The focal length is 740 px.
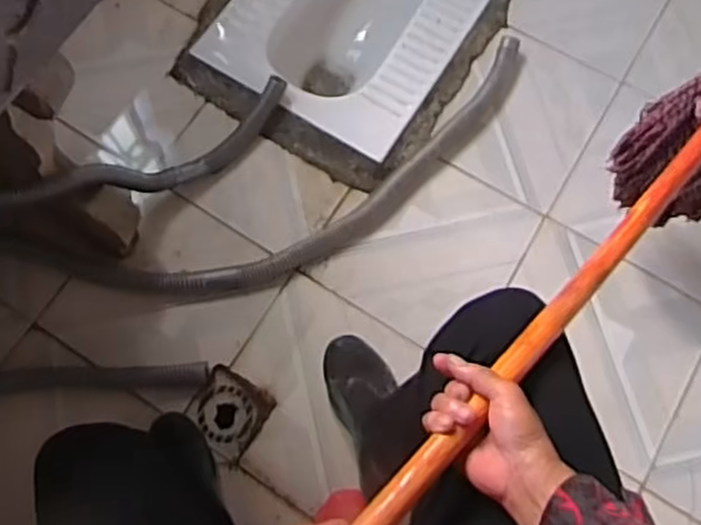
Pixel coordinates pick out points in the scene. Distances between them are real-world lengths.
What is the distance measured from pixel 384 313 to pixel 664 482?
18.57 inches

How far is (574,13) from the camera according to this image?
1.38 m

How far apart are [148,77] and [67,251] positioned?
0.36 m

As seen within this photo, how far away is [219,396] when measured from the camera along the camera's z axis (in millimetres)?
1159

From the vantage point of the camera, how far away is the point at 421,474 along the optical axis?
0.60 meters

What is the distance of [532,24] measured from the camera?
1365 mm

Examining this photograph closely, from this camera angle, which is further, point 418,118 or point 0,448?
point 418,118

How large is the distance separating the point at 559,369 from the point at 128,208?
0.68 metres

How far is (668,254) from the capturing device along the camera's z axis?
126.6cm

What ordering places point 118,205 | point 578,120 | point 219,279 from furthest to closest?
point 578,120
point 219,279
point 118,205

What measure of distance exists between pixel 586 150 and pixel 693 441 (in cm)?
48.8

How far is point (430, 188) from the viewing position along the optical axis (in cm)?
126.9

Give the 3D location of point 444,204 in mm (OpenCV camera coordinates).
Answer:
(156, -101, 1266)

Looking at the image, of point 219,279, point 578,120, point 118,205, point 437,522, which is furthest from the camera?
point 578,120

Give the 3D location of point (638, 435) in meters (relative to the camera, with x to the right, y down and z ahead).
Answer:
(0.427, 0.255, 1.174)

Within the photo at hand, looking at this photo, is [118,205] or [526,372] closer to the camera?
[526,372]

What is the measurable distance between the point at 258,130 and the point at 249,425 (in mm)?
492

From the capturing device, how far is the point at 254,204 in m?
1.24

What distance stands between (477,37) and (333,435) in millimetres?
748

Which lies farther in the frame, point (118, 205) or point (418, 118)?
point (418, 118)

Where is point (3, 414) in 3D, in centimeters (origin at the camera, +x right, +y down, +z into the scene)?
(-54.6, 23.8, 114.6)

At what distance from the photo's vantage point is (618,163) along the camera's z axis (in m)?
1.09

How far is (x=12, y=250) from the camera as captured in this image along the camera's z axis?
1150mm
